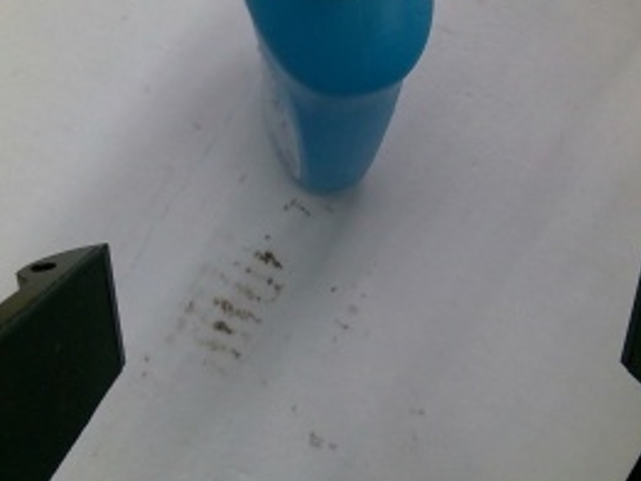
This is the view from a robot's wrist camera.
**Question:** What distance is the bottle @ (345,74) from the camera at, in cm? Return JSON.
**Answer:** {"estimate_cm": 14.4}

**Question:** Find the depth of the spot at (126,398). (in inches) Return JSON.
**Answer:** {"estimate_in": 11.3}

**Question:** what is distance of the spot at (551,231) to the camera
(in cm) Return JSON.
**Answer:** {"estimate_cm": 30.5}

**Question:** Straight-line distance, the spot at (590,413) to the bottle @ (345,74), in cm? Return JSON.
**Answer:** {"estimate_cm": 25.7}

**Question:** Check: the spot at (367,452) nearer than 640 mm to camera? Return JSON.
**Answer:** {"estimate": true}

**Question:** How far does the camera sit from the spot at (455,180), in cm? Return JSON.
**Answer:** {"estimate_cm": 30.6}

